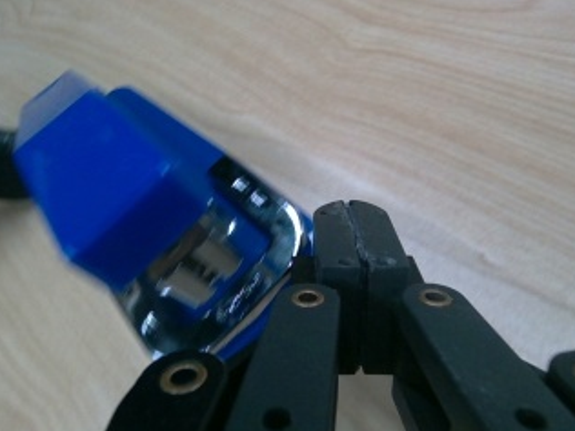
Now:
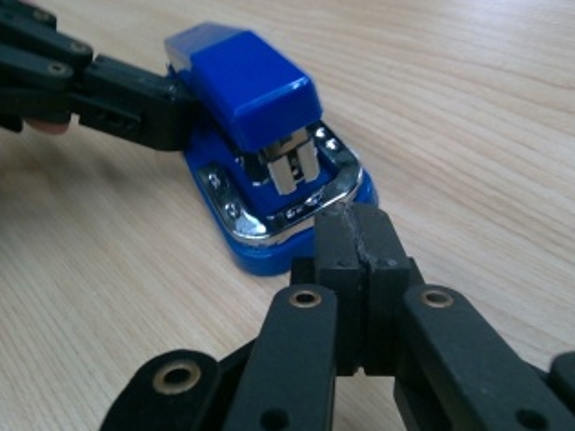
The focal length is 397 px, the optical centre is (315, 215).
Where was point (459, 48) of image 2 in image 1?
[477, 229]
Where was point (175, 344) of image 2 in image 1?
out of view
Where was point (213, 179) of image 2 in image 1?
moved
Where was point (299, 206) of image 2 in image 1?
moved
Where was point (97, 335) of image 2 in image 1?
out of view
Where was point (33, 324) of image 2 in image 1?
out of view
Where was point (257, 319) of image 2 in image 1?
out of view
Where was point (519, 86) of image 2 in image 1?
out of view
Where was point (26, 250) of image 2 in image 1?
out of view
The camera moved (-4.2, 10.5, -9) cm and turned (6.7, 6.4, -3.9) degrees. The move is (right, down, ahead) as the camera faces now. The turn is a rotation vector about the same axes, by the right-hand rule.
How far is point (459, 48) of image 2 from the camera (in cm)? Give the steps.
Match in image 1: (477, 229)
Lens distortion: small
With the camera's turn undone = (477, 229) rotated by (-6.7, -6.4, 3.9) degrees = (426, 284)
Parallax in y = 284 - 48 = 236 px
Pixels from centre = 284 - 215 = 69 px
Depth = (focal length · move down - pixels from centre · move ahead) / parallax = (397 · 10.5 - 69 · (-9)) / 236 = (4168.5 - (-621)) / 236 = 4789.5 / 236 = 20.3 cm
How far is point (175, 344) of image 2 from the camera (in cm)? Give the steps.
Match in image 1: out of view, so can't triangulate
Depth by eye ≈ 12.9 cm
